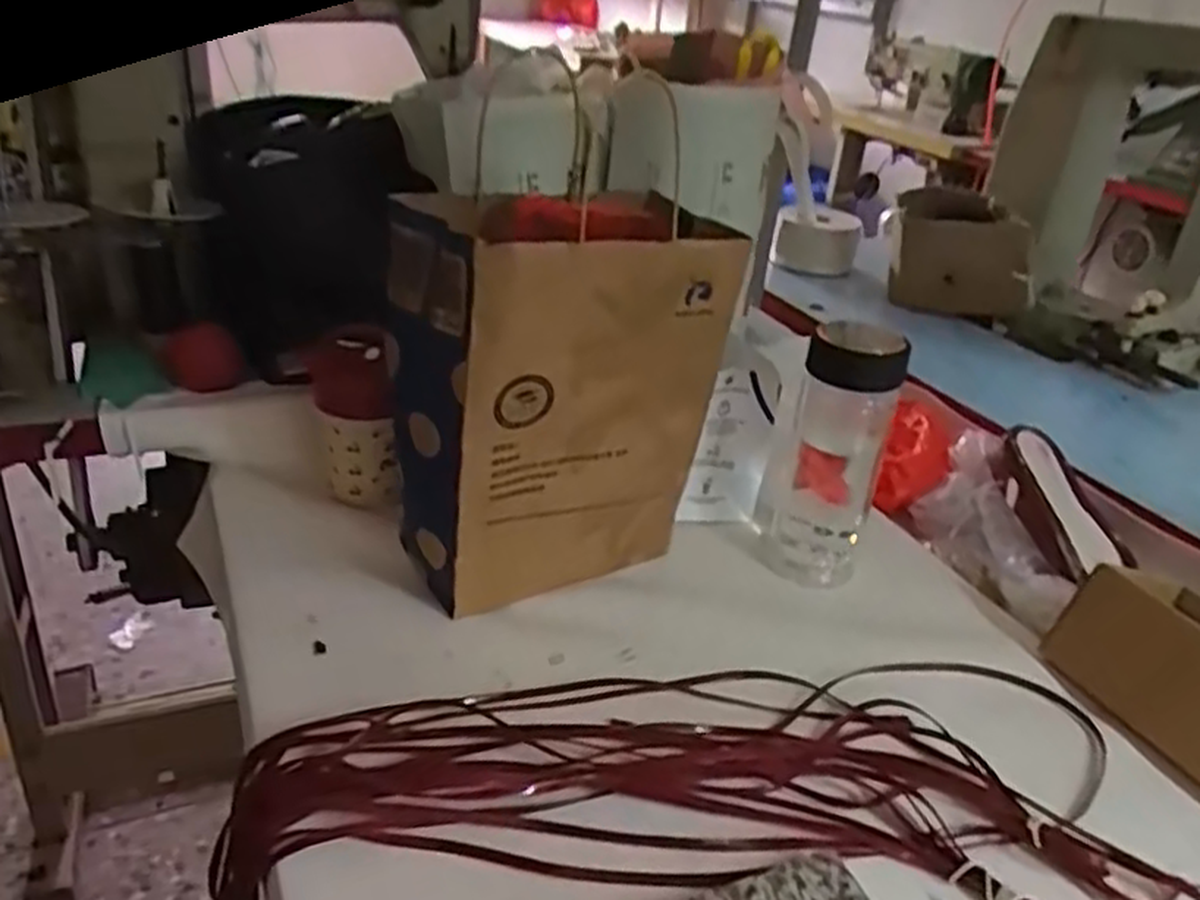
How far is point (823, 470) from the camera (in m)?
0.718
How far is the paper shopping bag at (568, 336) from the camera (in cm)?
71.2
